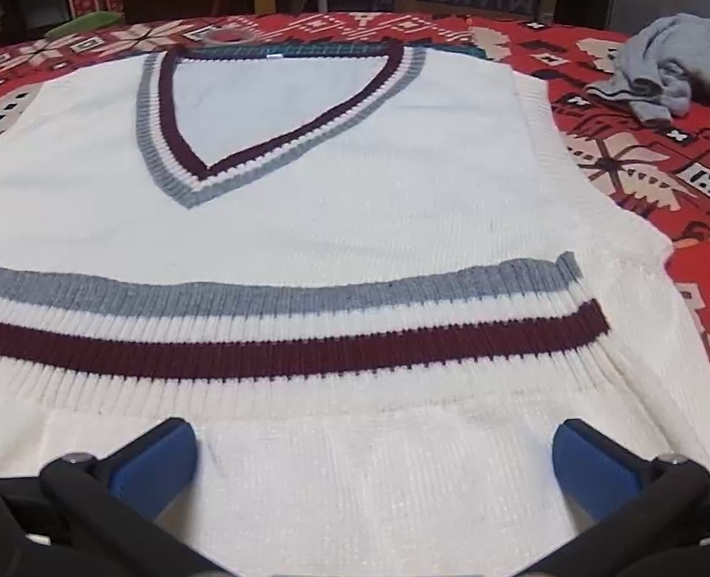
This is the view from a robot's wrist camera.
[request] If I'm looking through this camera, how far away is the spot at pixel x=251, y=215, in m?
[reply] Roughly 0.234m.
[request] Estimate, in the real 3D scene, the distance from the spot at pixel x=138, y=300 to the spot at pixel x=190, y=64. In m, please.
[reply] About 0.247m apart.
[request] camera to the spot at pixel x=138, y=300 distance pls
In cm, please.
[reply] 19.6cm.
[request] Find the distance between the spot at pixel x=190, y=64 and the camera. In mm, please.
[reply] Roughly 372mm from the viewpoint.
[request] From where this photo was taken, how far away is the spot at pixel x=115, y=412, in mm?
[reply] Maybe 160mm.
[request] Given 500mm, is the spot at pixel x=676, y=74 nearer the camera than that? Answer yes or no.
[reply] Yes
